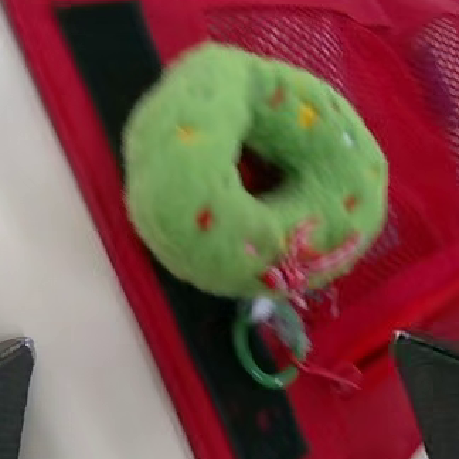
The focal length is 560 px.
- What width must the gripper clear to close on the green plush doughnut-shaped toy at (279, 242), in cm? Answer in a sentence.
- The green plush doughnut-shaped toy at (279, 242) has a width of 5.8 cm.
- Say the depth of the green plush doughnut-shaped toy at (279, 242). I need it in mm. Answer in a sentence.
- The depth of the green plush doughnut-shaped toy at (279, 242) is 111 mm.
